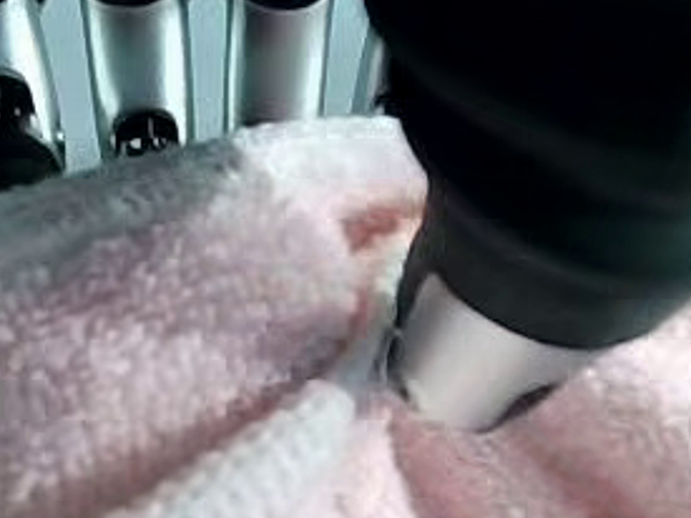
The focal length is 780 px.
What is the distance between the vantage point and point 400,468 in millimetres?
125

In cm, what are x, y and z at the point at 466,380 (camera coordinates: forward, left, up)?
(10.6, -1.5, -1.6)

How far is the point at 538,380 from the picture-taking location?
10.5 cm

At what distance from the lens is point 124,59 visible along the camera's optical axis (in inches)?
4.90

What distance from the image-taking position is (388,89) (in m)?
0.076

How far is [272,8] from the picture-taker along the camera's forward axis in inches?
4.48

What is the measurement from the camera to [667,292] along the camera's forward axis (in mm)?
74

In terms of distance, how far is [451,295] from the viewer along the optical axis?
9.3 cm

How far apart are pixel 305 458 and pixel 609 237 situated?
0.065 m

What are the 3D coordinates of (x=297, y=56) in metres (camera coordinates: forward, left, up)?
(0.122, 0.008, 0.032)

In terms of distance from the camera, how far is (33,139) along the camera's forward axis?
13.4cm

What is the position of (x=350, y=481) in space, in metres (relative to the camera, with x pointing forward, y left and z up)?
(0.123, 0.000, -0.035)

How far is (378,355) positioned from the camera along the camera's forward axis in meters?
0.122
